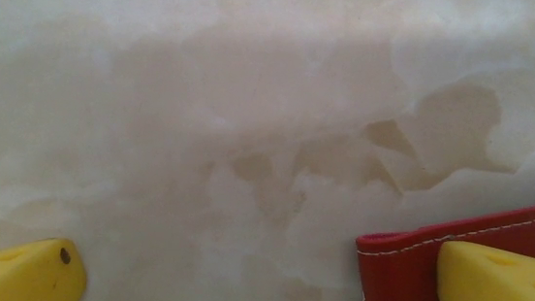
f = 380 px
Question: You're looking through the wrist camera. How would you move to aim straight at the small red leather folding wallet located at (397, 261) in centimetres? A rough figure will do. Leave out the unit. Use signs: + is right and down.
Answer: [4, 0]

